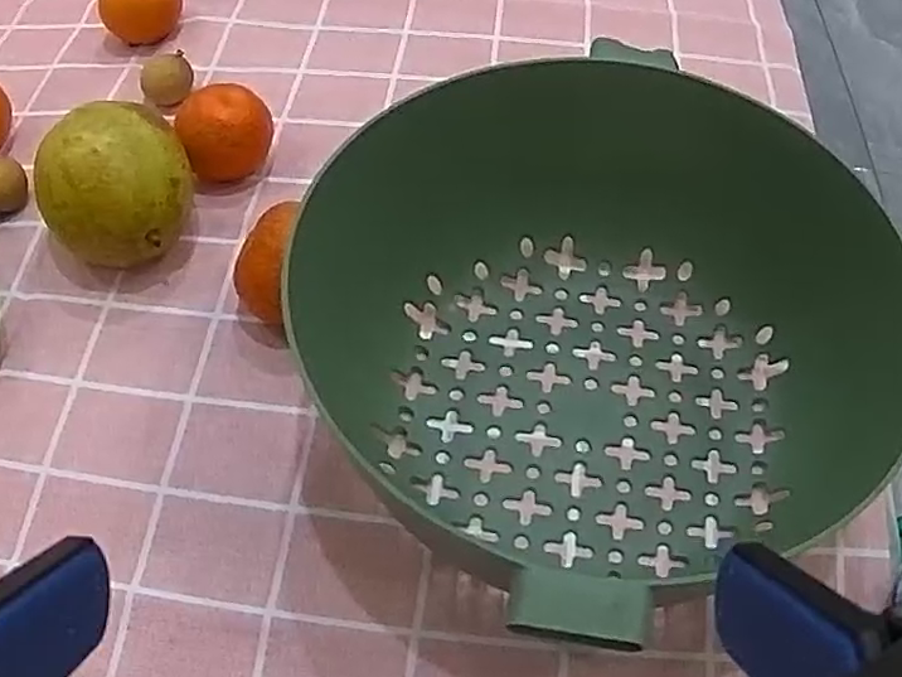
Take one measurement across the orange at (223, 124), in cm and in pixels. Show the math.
Physical size: about 4.3 cm
Edges: (205, 87), (249, 175)
Size in pixels = sqrt((249 - 205)^2 + (175 - 87)^2) = 98 px
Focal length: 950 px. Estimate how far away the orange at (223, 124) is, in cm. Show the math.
Depth = focal length * physical size / size in pixels = 950 * 4.3 / 98 = 41.7 cm
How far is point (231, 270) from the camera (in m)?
0.380
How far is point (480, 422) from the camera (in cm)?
33.3
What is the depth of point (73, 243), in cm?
35.5
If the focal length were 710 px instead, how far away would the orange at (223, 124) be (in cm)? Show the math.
Depth = focal length * physical size / size in pixels = 710 * 4.3 / 98 = 31.2 cm
